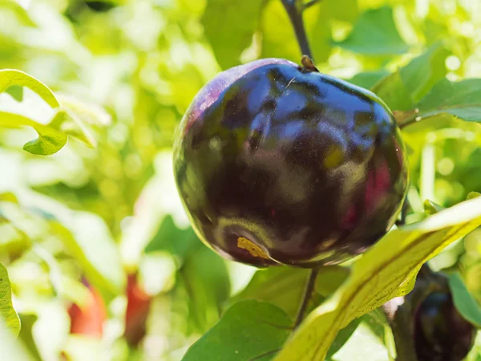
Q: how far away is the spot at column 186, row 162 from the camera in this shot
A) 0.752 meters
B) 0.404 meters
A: B) 0.404 meters
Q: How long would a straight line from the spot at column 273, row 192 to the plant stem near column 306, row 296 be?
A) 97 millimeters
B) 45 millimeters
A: A) 97 millimeters
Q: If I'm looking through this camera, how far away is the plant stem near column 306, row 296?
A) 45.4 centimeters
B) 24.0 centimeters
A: A) 45.4 centimeters
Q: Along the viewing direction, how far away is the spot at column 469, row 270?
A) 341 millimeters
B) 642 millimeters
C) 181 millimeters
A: B) 642 millimeters
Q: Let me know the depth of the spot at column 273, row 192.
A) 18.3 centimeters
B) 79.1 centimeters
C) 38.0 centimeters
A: C) 38.0 centimeters
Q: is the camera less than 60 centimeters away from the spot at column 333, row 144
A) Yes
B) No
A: A) Yes
